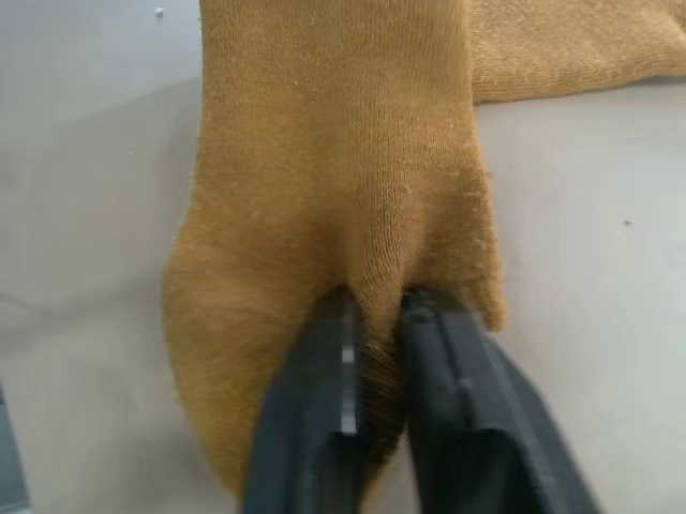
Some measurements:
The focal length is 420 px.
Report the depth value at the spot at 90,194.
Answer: Roughly 4.5 inches from the viewpoint.
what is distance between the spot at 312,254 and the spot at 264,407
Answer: My estimate is 1.6 inches.
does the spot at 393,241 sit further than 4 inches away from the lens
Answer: no
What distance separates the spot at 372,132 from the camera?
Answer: Roughly 3.8 inches.
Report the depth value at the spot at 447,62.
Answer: That's 4.0 inches.
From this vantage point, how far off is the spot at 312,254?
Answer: 3.8 inches.
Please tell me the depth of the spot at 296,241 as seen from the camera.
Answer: Roughly 3.8 inches from the viewpoint.
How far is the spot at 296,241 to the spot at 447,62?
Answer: The distance is about 2.3 inches.
